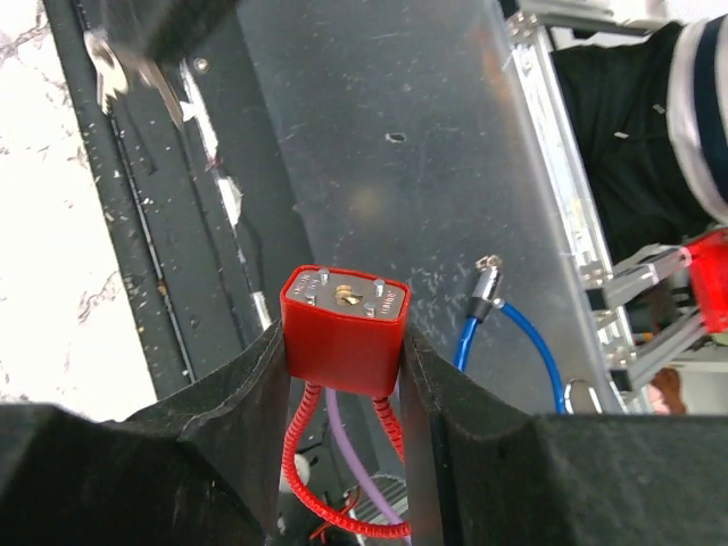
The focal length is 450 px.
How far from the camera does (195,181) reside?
13.85 inches

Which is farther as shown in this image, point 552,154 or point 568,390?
point 552,154

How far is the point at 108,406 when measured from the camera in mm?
297

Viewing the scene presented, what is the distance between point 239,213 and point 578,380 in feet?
1.517

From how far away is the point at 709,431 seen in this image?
32 millimetres

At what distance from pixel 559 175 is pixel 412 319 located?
336 mm

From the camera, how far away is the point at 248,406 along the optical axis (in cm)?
8.4

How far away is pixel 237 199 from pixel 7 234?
0.153 m

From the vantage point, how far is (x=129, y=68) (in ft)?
0.348

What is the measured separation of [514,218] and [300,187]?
286mm

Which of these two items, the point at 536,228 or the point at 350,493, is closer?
the point at 350,493

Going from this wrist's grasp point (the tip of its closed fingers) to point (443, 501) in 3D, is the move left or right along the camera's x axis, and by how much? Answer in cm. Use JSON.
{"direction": "right", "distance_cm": 1.7}

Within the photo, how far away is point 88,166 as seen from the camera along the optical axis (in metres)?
0.312

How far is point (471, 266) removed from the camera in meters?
0.497

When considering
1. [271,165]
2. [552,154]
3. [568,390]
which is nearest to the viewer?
[271,165]

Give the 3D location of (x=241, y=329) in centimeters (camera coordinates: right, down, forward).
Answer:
(-9.9, 4.0, 35.3)

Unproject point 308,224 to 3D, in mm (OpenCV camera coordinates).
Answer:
(-52, -48, 396)

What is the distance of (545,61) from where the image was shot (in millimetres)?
634

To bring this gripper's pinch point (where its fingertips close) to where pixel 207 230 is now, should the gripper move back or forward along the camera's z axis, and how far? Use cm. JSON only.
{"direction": "forward", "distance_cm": 20.2}

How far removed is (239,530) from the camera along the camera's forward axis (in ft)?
0.260

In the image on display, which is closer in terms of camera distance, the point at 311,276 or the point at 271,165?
the point at 311,276

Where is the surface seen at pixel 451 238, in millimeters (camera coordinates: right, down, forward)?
(92, -44, 487)

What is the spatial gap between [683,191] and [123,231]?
0.885m

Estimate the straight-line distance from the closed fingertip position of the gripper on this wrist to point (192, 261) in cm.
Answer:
23.3

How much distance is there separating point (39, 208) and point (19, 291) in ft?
0.185

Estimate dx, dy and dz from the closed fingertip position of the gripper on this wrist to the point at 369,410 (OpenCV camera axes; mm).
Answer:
(8, 99, 251)

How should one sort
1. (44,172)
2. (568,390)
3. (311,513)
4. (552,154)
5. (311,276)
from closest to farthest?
(311,276) < (44,172) < (311,513) < (568,390) < (552,154)
